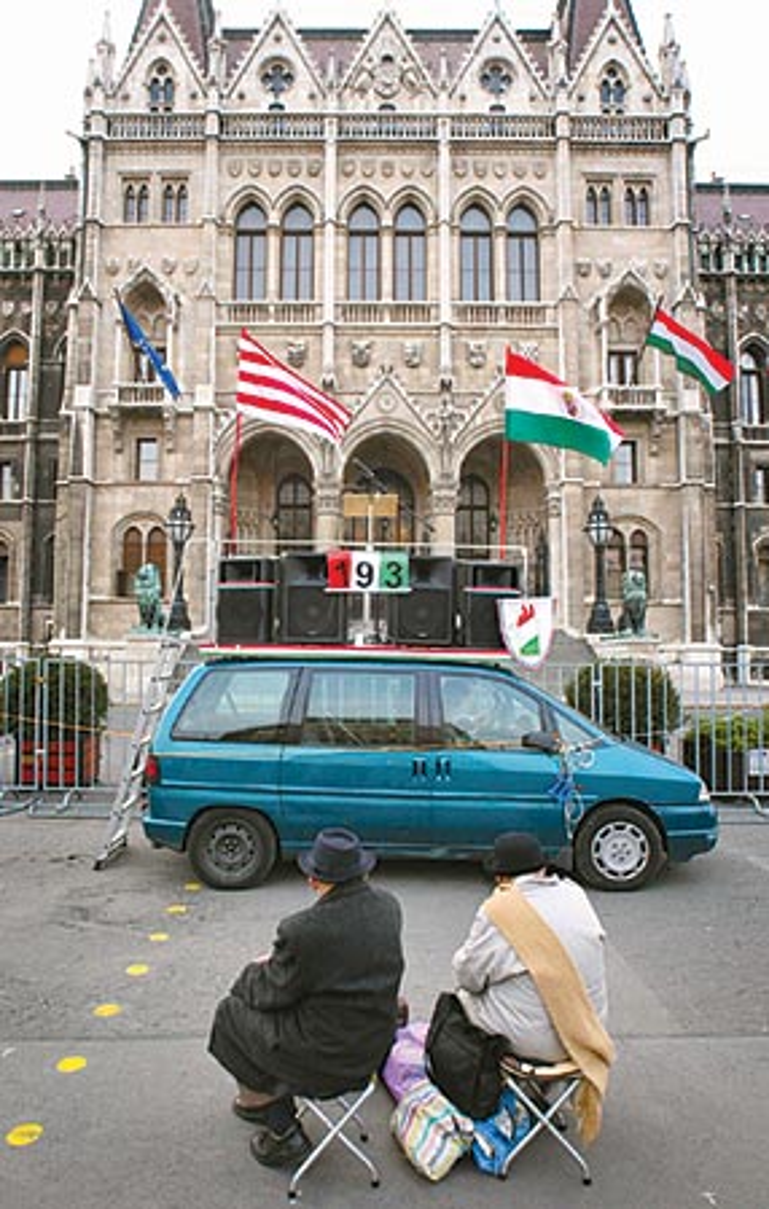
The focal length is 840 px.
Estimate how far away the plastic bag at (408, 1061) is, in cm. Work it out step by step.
Endpoints: (400, 1028), (398, 1102)
Physical size ≈ 30.7 cm
Size in pixels = sqrt((400 - 398)^2 + (1102 - 1028)^2) = 74 px
Depth = focal length * physical size / size in pixels = 840 * 30.7 / 74 = 348.5 cm
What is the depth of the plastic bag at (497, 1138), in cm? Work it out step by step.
Endpoints: (517, 1097), (477, 1168)
Physical size ≈ 30.5 cm
Size in pixels = sqrt((517 - 477)^2 + (1168 - 1097)^2) = 81 px
Depth = focal length * physical size / size in pixels = 840 * 30.5 / 81 = 316.3 cm
